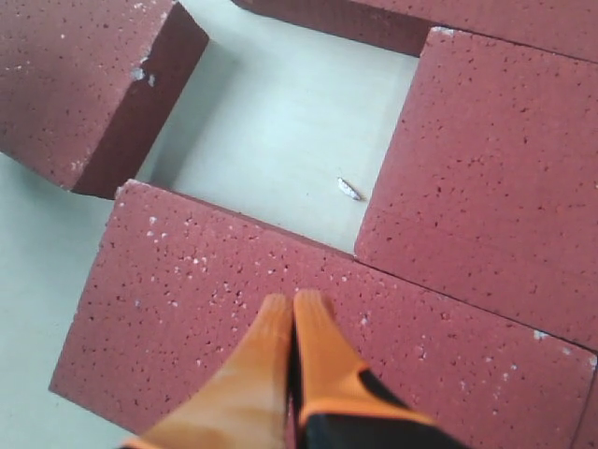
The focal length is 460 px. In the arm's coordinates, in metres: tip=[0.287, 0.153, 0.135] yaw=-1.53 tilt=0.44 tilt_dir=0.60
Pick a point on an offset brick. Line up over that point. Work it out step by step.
Offset brick: at (480, 215)
Where the gripper would land: (343, 277)
Gap right in the picture ≈ 0.060 m
Gap up in the picture ≈ 0.031 m
Picture right, in the arm's axes = (cos(yaw), sin(yaw)) = (cos(-1.53), sin(-1.53)) = (0.041, -0.999)
Picture up, in the arm's axes = (-sin(yaw), cos(yaw)) = (0.999, 0.041)
Move = gap right · picture right + gap up · picture up = 0.060 · (0.041, -0.999) + 0.031 · (0.999, 0.041) = (0.033, -0.059) m
Target = tip + move = (0.287, 0.153) + (0.033, -0.059) = (0.320, 0.094) m
Length of the move = √(0.033² + (-0.059)²) = 0.068 m
Lined up before the move (within 0.02 m)? 0.068 ≥ 0.02, so no
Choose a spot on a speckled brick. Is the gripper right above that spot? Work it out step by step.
Speckled brick: at (96, 72)
Where the gripper would land: (343, 277)
Gap right in the picture ≈ -0.136 m
Gap up in the picture ≈ 0.104 m
Picture right, in the arm's axes = (cos(yaw), sin(yaw)) = (cos(-1.53), sin(-1.53)) = (0.041, -0.999)
Picture up, in the arm's axes = (-sin(yaw), cos(yaw)) = (0.999, 0.041)
Move = gap right · picture right + gap up · picture up = -0.136 · (0.041, -0.999) + 0.104 · (0.999, 0.041) = (0.098, 0.140) m
Target = tip + move = (0.287, 0.153) + (0.098, 0.140) = (0.385, 0.293) m
Length of the move = √(0.098² + 0.140²) = 0.171 m
Lined up (within 0.02 m)? 0.171 ≥ 0.02, so no
